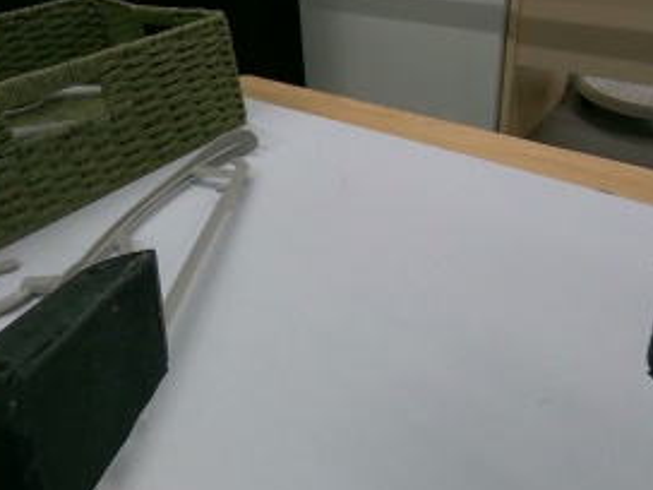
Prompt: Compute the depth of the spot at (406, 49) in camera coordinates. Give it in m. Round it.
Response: In this image, the depth of the spot at (406, 49) is roughly 1.63 metres.

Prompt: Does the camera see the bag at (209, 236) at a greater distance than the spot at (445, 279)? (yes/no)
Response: I'd need a view that shows the bag, and this one doesn't.

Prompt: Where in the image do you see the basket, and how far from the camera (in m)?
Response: (32, 152), 0.44 metres

